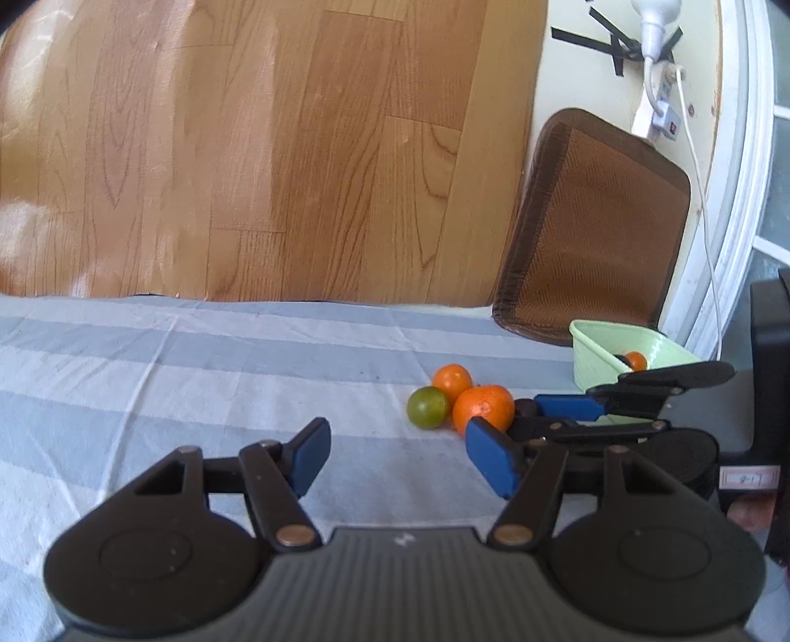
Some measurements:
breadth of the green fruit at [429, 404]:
2.6 centimetres
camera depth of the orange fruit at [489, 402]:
21.6 centimetres
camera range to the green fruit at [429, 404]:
22.3 centimetres
